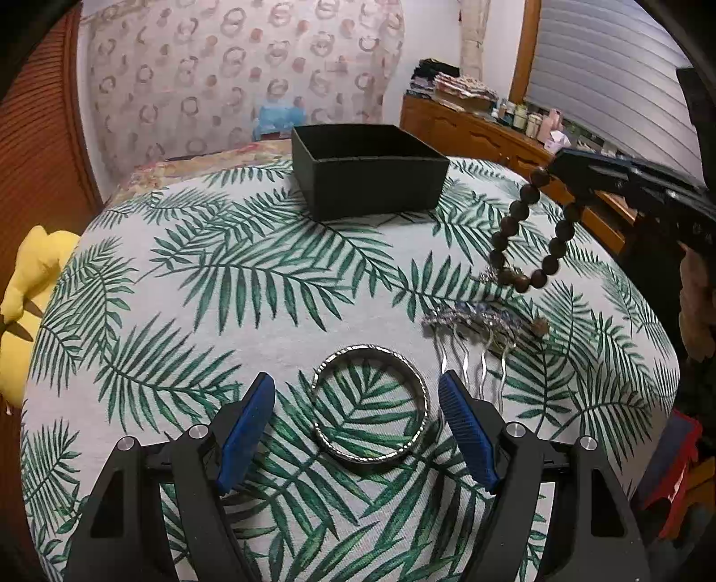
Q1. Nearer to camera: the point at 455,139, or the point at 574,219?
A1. the point at 574,219

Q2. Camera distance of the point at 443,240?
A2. approx. 23.2 centimetres

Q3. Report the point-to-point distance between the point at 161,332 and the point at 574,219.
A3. approx. 26.9 centimetres

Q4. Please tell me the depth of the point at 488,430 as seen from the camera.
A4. approx. 7.5 centimetres

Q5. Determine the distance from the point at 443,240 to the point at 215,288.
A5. approx. 19.0 centimetres

